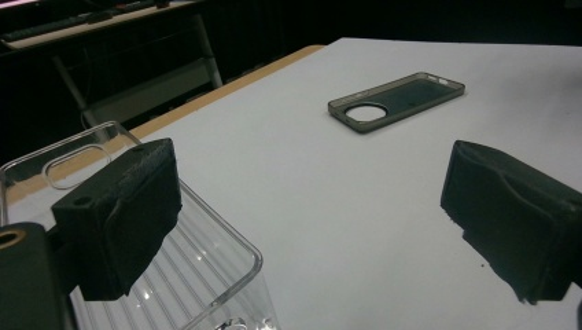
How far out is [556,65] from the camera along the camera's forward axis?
1.314ft

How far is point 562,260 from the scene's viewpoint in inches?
2.45

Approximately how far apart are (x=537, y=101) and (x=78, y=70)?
78.07 inches

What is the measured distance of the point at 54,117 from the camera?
1.710 m

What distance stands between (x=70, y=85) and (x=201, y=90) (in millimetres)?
892

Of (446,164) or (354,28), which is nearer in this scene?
(446,164)

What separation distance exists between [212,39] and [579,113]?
90.21 inches

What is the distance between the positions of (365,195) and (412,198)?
0.038 m

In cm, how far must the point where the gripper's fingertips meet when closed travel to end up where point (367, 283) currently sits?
13.0

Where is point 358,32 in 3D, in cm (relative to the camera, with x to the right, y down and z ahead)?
(33.0, -64.4, 144.0)

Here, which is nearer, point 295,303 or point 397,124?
point 295,303

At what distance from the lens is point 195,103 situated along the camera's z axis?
558 mm

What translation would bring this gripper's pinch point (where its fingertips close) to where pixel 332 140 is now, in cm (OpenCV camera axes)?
(4.4, -2.3, 23.5)

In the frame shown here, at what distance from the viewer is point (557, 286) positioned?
6.5cm

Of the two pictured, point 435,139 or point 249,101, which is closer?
point 435,139

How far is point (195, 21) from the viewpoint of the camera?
1.681m

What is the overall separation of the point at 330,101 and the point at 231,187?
0.678 ft

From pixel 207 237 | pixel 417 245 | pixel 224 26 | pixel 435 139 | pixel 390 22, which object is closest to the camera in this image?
pixel 417 245

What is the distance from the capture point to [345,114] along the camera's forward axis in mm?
372

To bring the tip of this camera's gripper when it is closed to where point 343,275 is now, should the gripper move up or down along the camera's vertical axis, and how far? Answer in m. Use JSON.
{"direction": "down", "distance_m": 0.080}

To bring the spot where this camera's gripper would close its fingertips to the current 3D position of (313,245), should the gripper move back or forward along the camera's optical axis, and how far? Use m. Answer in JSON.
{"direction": "forward", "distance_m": 0.120}

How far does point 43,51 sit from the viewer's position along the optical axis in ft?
2.848

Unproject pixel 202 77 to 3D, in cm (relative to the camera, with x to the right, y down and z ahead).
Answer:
(-55.5, -54.9, 186.7)

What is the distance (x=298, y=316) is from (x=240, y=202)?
0.124 meters

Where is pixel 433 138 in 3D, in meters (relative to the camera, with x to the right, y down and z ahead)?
(0.152, -0.029, 0.318)

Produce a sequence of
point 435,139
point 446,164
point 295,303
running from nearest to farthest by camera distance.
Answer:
point 295,303, point 446,164, point 435,139

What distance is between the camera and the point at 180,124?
44.4cm
